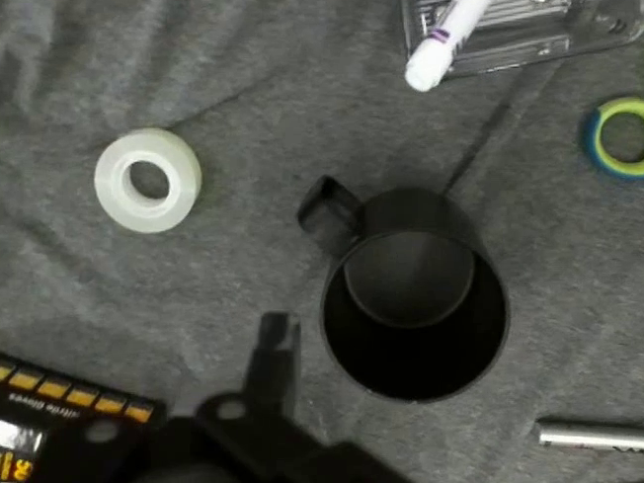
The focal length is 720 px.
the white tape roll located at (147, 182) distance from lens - 411 mm.
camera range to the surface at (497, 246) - 416 mm.
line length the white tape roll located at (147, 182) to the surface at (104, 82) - 57 mm.
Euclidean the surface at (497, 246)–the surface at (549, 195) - 41 mm.
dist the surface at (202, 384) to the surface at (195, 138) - 149 mm.
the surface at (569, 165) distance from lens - 400 mm.
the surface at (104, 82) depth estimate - 400 mm.
